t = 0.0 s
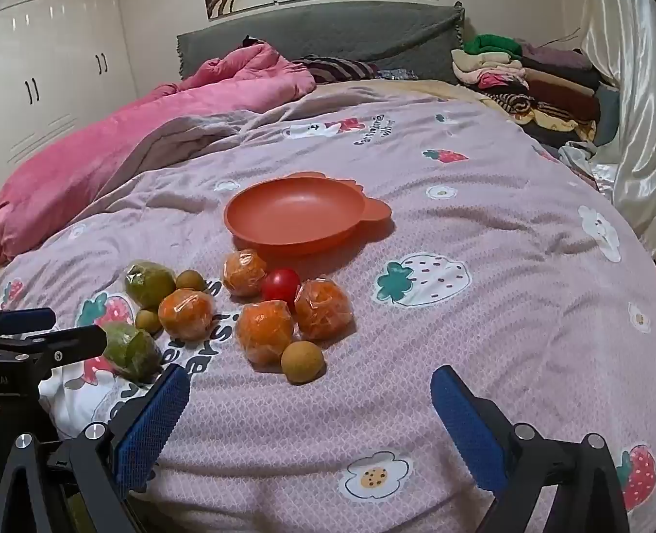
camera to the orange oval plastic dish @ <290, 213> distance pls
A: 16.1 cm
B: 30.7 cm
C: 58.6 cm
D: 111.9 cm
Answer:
B
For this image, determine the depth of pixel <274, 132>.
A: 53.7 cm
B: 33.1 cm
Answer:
A
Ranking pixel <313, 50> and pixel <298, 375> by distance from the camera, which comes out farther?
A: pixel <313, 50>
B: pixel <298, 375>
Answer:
A
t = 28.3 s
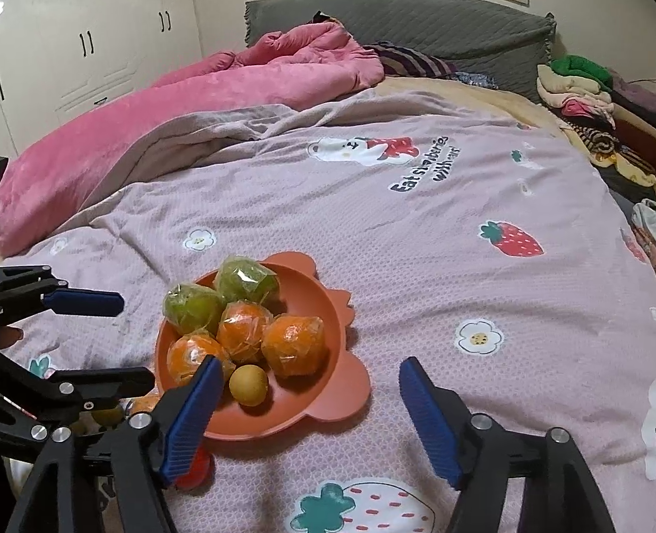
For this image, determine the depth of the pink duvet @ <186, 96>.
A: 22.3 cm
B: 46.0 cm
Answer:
B
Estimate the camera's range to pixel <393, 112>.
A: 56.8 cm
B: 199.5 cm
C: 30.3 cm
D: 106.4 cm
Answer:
A
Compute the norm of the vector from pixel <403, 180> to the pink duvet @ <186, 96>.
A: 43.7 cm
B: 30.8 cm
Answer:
A
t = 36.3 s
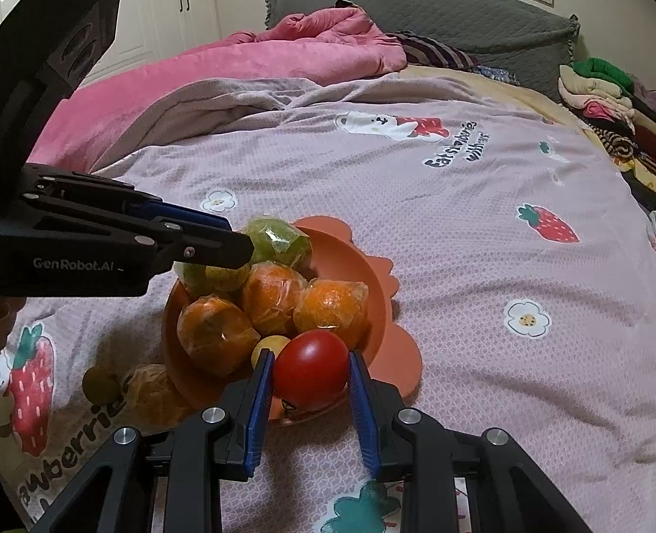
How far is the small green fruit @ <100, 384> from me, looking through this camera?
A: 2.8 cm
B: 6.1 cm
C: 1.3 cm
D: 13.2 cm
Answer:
D
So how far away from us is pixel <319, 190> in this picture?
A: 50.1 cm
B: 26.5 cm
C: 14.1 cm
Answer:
B
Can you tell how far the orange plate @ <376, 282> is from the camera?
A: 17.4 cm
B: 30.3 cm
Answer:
A
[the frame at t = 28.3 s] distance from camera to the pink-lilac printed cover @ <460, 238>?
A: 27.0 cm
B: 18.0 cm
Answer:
A
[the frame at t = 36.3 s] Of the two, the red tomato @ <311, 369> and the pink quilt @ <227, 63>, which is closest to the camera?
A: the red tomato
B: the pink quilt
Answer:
A
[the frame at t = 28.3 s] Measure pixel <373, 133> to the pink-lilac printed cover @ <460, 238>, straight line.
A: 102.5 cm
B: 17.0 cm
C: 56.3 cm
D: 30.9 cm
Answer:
D
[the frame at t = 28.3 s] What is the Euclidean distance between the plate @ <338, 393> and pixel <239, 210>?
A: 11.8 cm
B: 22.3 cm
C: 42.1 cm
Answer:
B
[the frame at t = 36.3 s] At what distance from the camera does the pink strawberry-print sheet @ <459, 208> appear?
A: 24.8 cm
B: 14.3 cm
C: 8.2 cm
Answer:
A
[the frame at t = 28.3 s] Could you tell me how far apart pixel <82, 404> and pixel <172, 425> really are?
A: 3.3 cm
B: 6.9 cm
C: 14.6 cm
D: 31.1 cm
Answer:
B
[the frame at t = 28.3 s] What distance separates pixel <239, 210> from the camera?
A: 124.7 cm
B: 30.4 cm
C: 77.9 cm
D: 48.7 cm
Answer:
B
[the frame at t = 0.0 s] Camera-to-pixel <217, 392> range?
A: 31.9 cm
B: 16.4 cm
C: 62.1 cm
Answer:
B
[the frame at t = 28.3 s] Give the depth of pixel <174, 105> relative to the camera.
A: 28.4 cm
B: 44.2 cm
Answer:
B
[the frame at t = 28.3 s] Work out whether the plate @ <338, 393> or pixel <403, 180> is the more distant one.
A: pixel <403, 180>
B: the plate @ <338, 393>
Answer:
A
